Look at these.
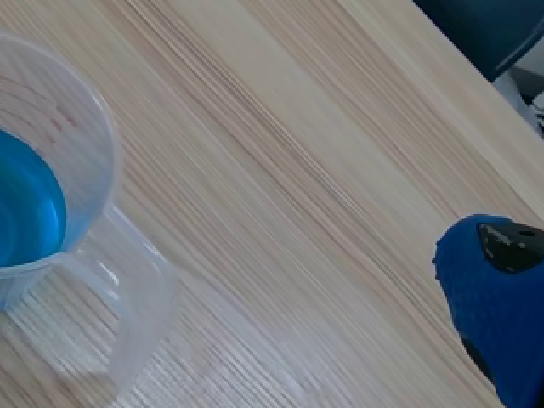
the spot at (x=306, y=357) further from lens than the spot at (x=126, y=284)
yes
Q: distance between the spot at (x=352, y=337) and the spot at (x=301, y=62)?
180 mm
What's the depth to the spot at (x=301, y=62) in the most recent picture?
432 mm
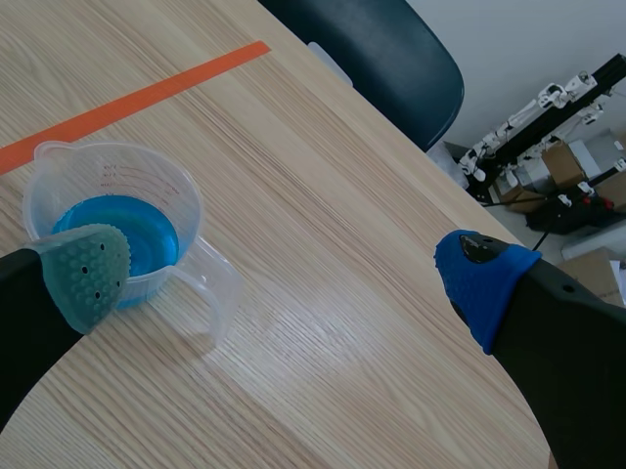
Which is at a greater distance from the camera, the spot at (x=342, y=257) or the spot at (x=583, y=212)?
the spot at (x=583, y=212)
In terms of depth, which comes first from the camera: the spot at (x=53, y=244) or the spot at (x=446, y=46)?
the spot at (x=53, y=244)
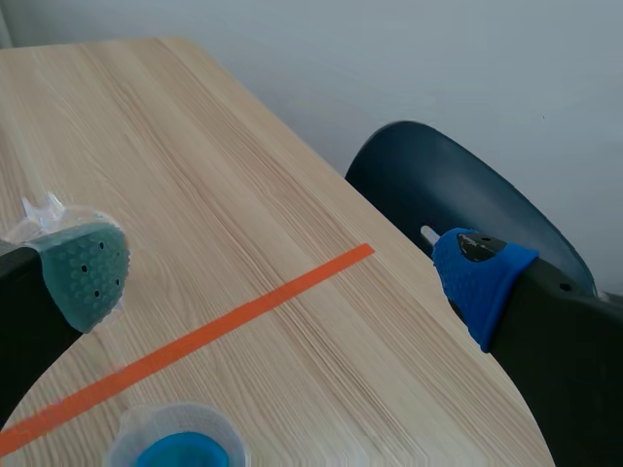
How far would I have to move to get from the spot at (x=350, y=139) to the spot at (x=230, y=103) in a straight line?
546 mm
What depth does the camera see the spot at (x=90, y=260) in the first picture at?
224 mm
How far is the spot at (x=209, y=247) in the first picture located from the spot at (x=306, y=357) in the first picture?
75 mm
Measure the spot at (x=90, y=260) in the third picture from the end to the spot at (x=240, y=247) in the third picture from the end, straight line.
132 mm
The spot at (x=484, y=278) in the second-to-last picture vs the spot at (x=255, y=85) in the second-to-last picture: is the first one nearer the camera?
yes
